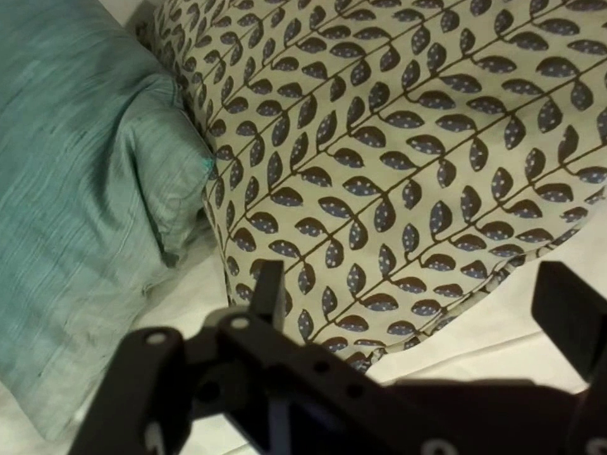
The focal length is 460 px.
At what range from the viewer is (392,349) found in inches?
11.74

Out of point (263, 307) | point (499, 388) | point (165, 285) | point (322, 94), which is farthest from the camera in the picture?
point (165, 285)

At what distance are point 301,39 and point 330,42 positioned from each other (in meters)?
0.024

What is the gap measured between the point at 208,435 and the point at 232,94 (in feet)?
1.130

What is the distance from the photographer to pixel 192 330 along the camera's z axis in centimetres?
47.3

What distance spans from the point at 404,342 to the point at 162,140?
0.714 feet

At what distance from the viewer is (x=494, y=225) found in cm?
26.3

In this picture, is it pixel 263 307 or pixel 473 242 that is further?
pixel 473 242

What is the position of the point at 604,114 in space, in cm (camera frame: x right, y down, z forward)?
(15.8, -5.9, 23.8)

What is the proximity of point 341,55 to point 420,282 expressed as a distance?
15.2 centimetres

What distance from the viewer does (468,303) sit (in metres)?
0.287

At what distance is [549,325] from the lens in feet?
0.477

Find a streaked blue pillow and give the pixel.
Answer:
[31, 183]

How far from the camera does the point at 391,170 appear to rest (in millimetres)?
270

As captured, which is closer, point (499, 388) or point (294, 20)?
point (499, 388)

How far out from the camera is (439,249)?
0.890ft

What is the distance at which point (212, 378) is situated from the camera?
114 millimetres

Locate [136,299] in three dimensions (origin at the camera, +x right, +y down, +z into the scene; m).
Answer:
(-0.149, 0.065, 0.420)
